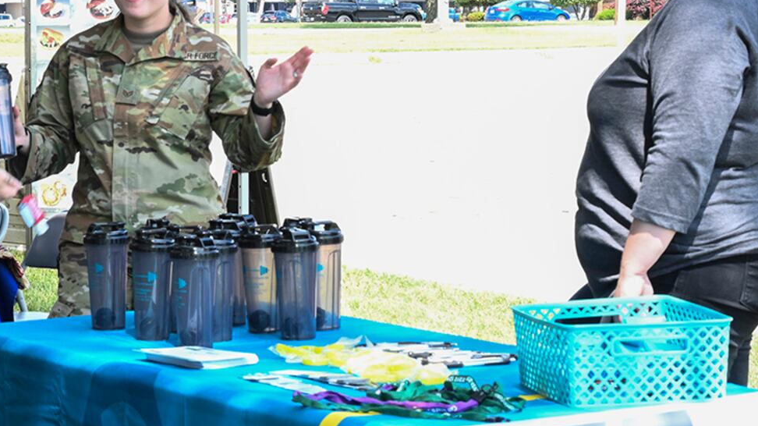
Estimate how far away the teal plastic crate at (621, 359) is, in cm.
260.2
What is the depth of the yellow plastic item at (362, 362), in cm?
291.0
